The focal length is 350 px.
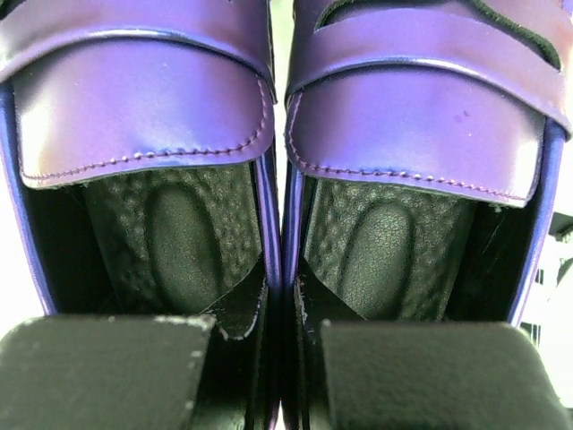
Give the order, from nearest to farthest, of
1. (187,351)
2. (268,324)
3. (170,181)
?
1. (187,351)
2. (268,324)
3. (170,181)

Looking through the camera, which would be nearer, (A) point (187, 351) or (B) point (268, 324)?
(A) point (187, 351)

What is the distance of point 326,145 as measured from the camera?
0.087 m

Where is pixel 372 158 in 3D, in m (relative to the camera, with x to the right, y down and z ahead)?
(0.020, -0.013, 0.083)

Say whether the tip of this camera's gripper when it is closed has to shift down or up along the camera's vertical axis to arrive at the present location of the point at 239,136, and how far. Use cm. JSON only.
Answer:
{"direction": "up", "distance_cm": 3.7}

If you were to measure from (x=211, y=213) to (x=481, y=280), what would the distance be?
10.5cm

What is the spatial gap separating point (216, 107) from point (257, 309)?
49mm

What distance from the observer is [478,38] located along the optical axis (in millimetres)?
79

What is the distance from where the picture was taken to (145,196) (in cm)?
13.6

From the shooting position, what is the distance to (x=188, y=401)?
35 mm

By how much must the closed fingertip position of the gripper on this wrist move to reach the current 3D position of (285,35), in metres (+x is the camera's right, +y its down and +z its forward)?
(0.001, -0.133, 0.075)

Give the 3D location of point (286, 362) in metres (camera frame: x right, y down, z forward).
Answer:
(-0.001, 0.044, 0.103)

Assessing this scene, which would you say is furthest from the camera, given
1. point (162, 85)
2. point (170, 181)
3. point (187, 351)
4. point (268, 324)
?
point (170, 181)

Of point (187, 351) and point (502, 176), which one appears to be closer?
point (187, 351)

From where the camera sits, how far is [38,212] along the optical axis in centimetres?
11.0

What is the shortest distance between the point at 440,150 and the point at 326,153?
27mm

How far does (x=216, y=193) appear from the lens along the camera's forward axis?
0.135 m

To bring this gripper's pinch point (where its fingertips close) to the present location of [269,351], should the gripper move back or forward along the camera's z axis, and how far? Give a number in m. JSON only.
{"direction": "back", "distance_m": 0.048}

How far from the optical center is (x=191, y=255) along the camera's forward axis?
0.454ft

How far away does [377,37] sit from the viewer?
0.270ft

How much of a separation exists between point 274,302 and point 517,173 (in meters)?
0.073

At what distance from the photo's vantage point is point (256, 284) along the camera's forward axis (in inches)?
4.01

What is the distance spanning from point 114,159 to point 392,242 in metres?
0.103

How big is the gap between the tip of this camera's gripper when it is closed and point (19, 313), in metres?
0.279

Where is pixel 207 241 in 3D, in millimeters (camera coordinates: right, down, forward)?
(-32, 10, 137)

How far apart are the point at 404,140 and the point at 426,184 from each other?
12 millimetres
